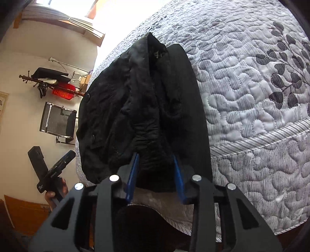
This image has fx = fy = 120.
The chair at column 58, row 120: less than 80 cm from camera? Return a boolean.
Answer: False
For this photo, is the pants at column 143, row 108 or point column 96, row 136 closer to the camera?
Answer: The pants at column 143, row 108
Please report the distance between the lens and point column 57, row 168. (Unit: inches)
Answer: 7.3 in
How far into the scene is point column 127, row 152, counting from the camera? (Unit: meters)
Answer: 0.128 m
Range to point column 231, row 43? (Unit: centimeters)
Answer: 12.2 cm
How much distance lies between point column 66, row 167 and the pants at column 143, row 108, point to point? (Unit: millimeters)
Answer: 2170 mm
